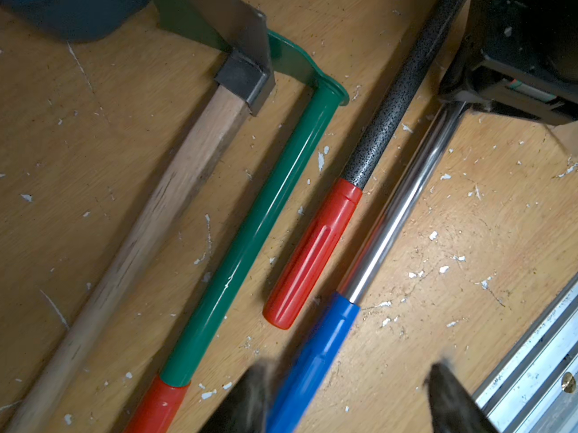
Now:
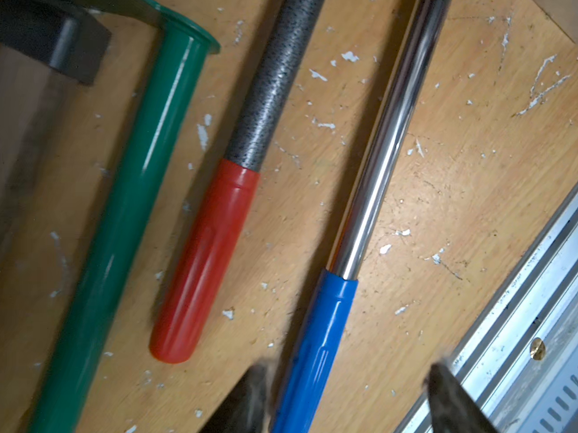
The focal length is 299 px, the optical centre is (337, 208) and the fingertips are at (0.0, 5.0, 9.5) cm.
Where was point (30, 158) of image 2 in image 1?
[214, 159]
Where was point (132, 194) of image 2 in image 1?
[276, 193]
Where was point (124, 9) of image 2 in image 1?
[289, 70]
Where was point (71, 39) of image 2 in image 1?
[261, 86]
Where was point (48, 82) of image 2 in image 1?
[240, 111]
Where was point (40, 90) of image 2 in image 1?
[234, 116]
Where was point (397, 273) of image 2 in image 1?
[451, 291]
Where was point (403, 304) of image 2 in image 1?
[454, 319]
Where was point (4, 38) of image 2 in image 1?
[223, 81]
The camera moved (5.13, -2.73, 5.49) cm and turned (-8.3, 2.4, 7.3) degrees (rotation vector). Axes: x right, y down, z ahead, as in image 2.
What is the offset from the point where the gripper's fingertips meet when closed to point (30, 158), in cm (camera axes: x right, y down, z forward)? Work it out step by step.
In image 1: (214, 159)
Lens distortion: small
With the camera's turn undone = (214, 159) rotated by (8.3, -2.4, -7.3) degrees = (187, 130)
Disparity in x = 187 - 30 = 157 px
Pixels from centre = 187 - 337 = -150 px
Depth = (focal length * move right - pixels from centre * move ahead) / disparity = (299 * 5.13 - (-150) * 5.49) / 157 = (1533.87 - (-823.5)) / 157 = 2357.37 / 157 = 15.0 cm
Right of the camera = (x - centre x) * depth / focal length = (30 - 337) * 15.0 / 299 = -15.4 cm
Down from the camera = (y - centre y) * depth / focal length = (158 - 208) * 15.0 / 299 = -2.5 cm
Offset = (right, down, depth) - fingertips = (-15.4, -2.5, 15.0) - (0.0, 5.0, 9.5) = (-15.4, -7.5, 5.5) cm
Between the fingers? no
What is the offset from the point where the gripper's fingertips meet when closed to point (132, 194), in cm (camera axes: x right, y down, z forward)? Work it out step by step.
In image 1: (276, 193)
Lens distortion: small
With the camera's turn undone = (276, 193) rotated by (8.3, -2.4, -7.3) degrees = (257, 158)
Disparity in x = 257 - 132 = 125 px
Pixels from centre = 257 - 337 = -80 px
Depth = (focal length * move right - pixels from centre * move ahead) / disparity = (299 * 5.13 - (-80) * 5.49) / 125 = (1533.87 - (-439.2)) / 125 = 1973.07 / 125 = 15.8 cm
Right of the camera = (x - centre x) * depth / focal length = (132 - 337) * 15.8 / 299 = -10.8 cm
Down from the camera = (y - centre y) * depth / focal length = (194 - 208) * 15.8 / 299 = -0.7 cm
Offset = (right, down, depth) - fingertips = (-10.8, -0.7, 15.8) - (0.0, 5.0, 9.5) = (-10.8, -5.7, 6.3) cm
Between the fingers? no
